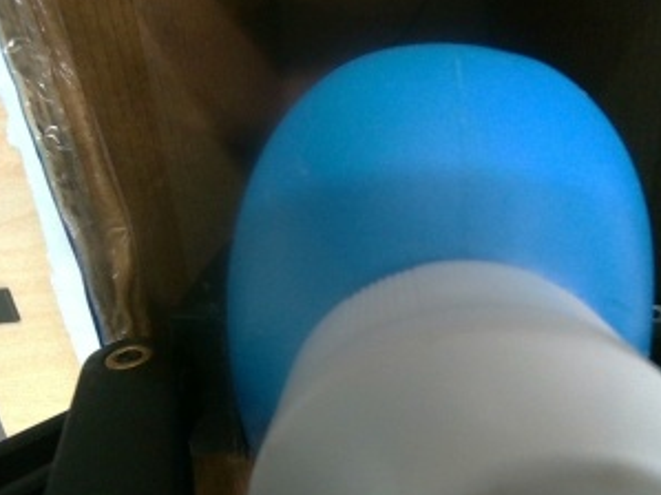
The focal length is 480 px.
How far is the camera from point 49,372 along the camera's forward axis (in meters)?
0.301

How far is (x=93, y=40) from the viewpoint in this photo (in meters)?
0.062

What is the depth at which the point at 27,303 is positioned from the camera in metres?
0.286

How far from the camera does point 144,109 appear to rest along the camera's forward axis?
0.075 meters

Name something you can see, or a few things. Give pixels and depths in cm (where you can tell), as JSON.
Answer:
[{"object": "blue bottle", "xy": [441, 193], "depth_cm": 7.0}, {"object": "white cap", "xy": [485, 405]}]

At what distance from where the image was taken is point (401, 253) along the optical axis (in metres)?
0.071

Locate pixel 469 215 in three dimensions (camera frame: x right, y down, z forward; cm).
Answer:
(2.1, -0.5, 7.0)

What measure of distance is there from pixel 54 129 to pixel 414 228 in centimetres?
4.7

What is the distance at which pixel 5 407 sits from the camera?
0.314 meters

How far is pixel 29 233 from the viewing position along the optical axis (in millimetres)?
269

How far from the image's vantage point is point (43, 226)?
0.868 feet

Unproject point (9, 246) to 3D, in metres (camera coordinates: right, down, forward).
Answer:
(-0.177, -0.001, 0.273)
